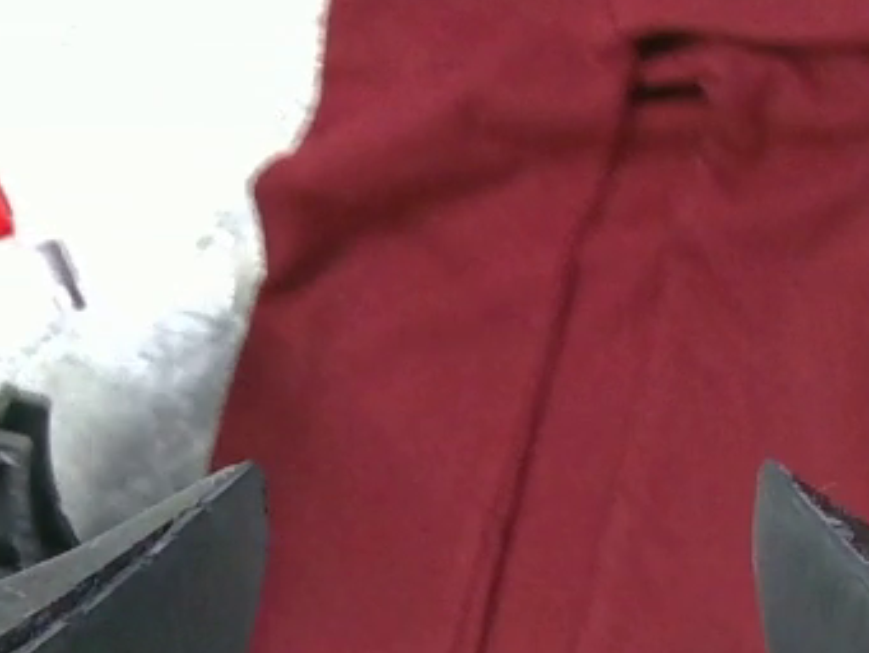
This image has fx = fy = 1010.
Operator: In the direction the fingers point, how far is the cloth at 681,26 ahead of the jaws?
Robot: around 20.4 centimeters
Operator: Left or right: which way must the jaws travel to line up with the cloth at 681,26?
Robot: right
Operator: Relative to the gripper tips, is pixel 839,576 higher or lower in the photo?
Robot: lower
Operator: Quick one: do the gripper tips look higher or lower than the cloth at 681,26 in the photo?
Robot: lower
